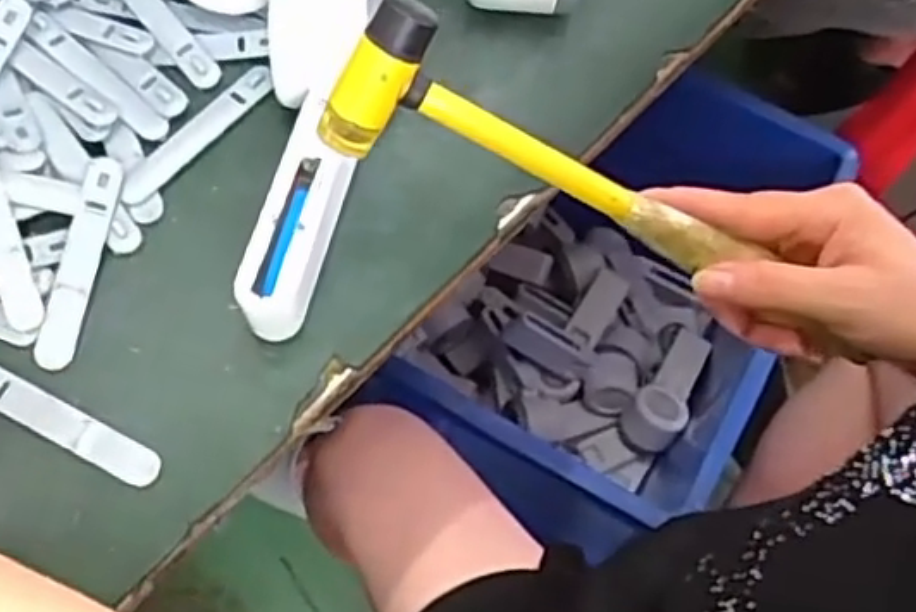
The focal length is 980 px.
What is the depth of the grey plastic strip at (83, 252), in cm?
41.9
